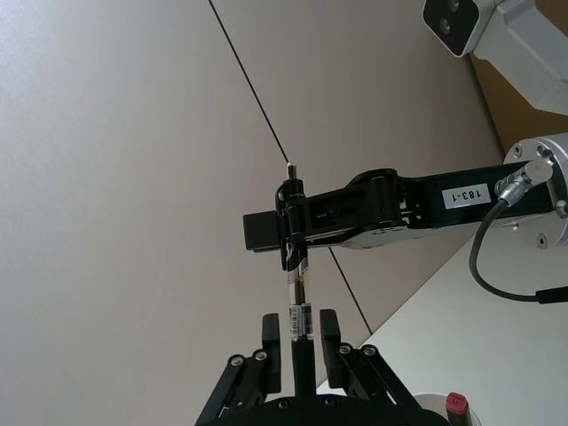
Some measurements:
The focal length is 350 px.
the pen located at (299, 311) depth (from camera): 0.171 m
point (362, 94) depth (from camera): 0.673 m
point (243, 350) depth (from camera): 0.509 m
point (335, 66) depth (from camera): 0.646 m
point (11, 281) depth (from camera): 0.386 m
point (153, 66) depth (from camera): 0.483 m
